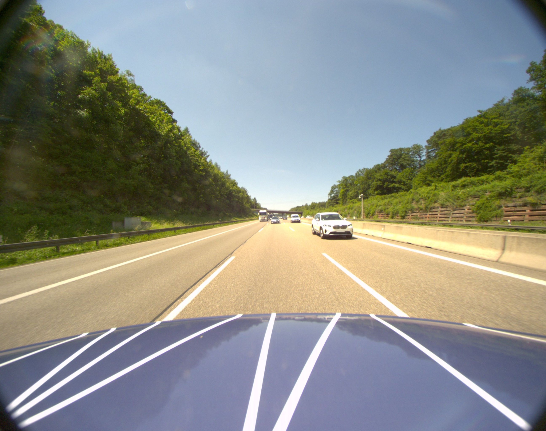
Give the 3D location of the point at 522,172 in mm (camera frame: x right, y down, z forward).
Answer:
(30572, -5537, 23604)

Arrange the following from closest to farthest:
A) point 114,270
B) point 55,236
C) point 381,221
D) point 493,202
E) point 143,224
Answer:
point 114,270 < point 55,236 < point 143,224 < point 493,202 < point 381,221

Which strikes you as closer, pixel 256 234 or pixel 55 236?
pixel 55 236

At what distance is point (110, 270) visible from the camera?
650 centimetres

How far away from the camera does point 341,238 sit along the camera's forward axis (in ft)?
42.7

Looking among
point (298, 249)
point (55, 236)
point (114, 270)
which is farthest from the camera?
point (55, 236)

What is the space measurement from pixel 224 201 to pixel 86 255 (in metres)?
58.3

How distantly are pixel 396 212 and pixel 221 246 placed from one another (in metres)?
48.7

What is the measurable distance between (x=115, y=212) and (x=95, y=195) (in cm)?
311

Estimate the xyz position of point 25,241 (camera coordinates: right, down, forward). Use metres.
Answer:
(-12.31, 1.16, 9.51)

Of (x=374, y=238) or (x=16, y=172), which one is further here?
(x=16, y=172)

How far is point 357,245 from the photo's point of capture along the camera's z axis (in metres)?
9.91

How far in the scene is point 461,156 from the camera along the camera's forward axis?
47194 millimetres

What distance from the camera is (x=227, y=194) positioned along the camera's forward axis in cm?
7542

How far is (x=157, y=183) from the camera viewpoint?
32.2 metres

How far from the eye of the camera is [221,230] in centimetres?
2348

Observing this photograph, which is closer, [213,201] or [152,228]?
[152,228]

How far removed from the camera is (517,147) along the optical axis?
41796 mm

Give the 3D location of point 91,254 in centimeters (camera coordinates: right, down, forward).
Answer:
(-922, 187, 968)

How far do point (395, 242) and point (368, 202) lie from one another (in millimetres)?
58543

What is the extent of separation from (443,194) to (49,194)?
5195cm

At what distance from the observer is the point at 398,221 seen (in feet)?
131

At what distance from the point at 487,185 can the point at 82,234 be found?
152ft
